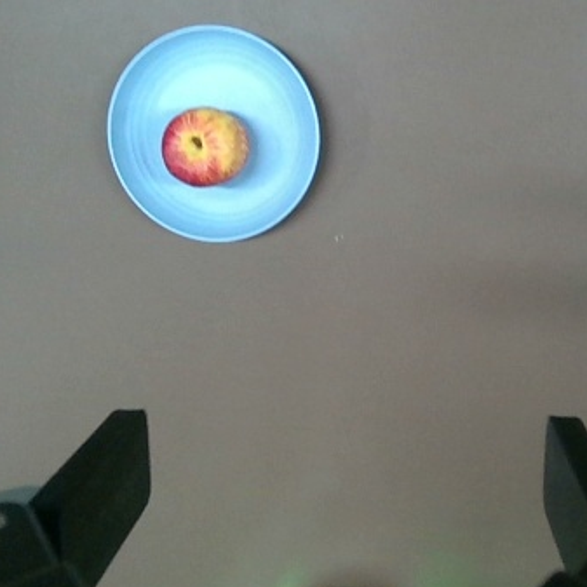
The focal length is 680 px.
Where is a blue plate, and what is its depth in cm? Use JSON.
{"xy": [216, 67], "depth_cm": 63.3}
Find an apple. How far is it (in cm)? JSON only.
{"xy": [204, 145], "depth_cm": 58.9}
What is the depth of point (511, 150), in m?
0.641
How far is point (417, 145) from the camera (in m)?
0.644
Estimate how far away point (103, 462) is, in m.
0.126
